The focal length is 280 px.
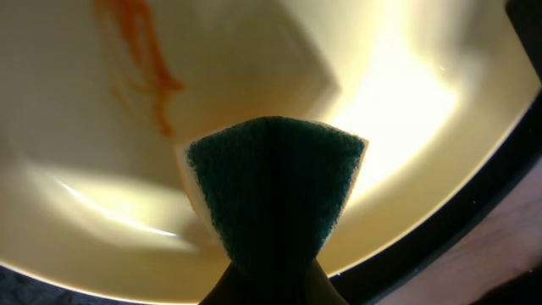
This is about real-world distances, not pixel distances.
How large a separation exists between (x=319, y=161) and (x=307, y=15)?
4.4 centimetres

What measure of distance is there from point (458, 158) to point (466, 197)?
4.5 cm

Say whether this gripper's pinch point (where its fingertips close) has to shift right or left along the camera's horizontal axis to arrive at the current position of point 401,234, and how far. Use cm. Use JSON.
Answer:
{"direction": "right", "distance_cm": 5.8}

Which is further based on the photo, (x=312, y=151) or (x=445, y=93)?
(x=445, y=93)

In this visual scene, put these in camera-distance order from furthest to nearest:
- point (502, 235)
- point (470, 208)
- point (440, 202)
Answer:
1. point (502, 235)
2. point (470, 208)
3. point (440, 202)

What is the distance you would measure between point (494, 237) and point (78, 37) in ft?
0.974

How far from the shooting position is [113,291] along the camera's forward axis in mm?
93

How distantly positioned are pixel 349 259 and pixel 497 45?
0.102m

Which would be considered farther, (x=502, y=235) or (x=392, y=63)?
(x=502, y=235)

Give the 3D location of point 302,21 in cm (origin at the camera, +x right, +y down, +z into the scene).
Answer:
(0.9, -3.9, 8.2)

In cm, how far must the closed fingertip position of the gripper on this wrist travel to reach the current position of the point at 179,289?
4.1

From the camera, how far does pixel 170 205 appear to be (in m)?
0.100

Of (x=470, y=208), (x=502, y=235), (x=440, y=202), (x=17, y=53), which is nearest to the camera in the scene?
(x=17, y=53)

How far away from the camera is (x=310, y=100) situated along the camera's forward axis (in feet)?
0.315

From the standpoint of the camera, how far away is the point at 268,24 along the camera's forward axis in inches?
3.09

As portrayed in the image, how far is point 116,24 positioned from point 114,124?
0.091 ft

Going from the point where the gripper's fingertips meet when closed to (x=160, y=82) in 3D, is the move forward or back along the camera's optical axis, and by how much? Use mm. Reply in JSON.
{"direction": "back", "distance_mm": 18}

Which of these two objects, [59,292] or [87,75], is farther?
[59,292]

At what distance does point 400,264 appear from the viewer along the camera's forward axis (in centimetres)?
16.0

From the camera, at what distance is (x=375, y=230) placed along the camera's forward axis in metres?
0.126

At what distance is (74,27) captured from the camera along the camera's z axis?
2.61 inches

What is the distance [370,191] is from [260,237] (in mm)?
78

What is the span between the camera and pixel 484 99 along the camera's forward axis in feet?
0.362

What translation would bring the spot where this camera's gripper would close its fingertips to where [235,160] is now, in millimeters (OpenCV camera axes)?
(-9, -32, -22)

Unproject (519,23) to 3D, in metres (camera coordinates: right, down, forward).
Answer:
(0.083, -0.044, 0.092)

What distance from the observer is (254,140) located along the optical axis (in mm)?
75

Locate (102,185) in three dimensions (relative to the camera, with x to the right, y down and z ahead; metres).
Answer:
(-0.055, 0.010, 0.089)
